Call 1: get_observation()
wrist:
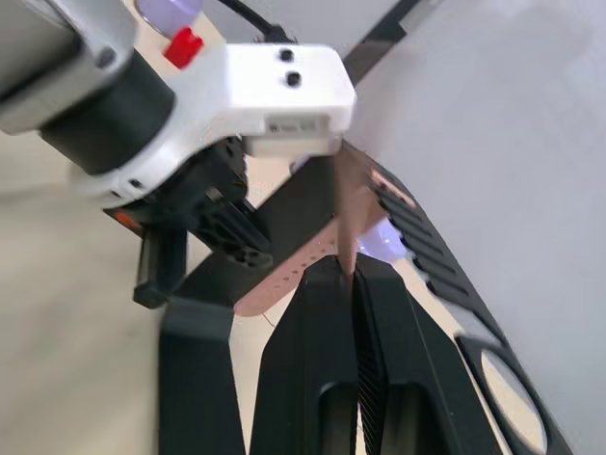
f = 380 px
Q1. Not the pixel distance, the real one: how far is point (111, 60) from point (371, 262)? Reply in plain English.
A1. Point (111, 60) and point (371, 262) are 4.1 in apart.

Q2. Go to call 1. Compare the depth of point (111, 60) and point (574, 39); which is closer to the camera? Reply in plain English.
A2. Between point (111, 60) and point (574, 39), the one closer to the camera is point (111, 60).

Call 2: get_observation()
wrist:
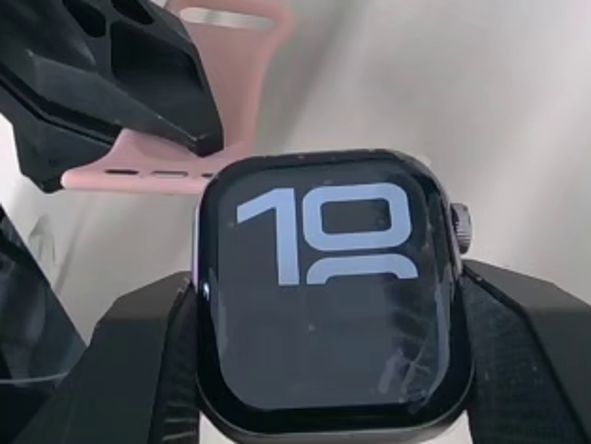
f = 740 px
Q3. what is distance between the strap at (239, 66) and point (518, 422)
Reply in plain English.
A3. In the real scene, the strap at (239, 66) and point (518, 422) are separated by 3.6 in, point to point.

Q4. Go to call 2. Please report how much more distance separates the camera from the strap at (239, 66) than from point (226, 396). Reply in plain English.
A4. From the viewpoint, the strap at (239, 66) is farther than point (226, 396) by approximately 2.1 in.

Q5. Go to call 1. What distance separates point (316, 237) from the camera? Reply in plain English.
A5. The scene depth at point (316, 237) is 7.8 in.

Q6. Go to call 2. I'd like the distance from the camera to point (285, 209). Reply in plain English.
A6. From the lens, point (285, 209) is about 4.0 in away.

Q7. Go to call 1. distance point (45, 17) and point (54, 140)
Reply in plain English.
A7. Taking depth into account, point (45, 17) and point (54, 140) are 1.9 in apart.

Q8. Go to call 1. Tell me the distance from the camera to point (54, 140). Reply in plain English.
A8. The estimated depth of point (54, 140) from the camera is 5.4 in.

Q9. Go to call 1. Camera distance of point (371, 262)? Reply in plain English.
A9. Point (371, 262) appears at a camera distance of 3.3 in.

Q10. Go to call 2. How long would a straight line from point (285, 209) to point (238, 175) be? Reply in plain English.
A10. Point (285, 209) and point (238, 175) sit about 0.3 in from each other.

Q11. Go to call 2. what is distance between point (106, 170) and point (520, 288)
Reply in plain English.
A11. Measured in 3D, the distance from point (106, 170) to point (520, 288) is 2.7 in.

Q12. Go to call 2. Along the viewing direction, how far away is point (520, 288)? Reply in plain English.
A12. Point (520, 288) has a depth from the camera of 3.5 in.

